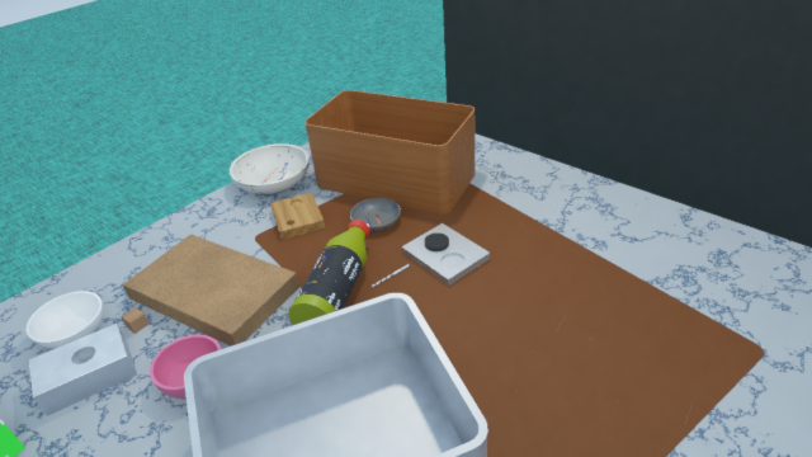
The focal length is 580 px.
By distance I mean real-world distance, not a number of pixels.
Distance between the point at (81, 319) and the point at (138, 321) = 3 in
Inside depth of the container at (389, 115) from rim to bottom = 4 in
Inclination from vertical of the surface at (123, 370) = 0°
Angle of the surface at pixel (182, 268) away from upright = 90°
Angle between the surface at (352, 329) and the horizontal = 90°
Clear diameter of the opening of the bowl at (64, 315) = 3 in
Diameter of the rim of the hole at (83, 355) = 1 in
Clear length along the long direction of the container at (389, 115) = 9 in
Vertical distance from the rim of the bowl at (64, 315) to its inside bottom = 1 in
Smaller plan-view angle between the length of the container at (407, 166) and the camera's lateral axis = 26°
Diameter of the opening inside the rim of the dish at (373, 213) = 3 in
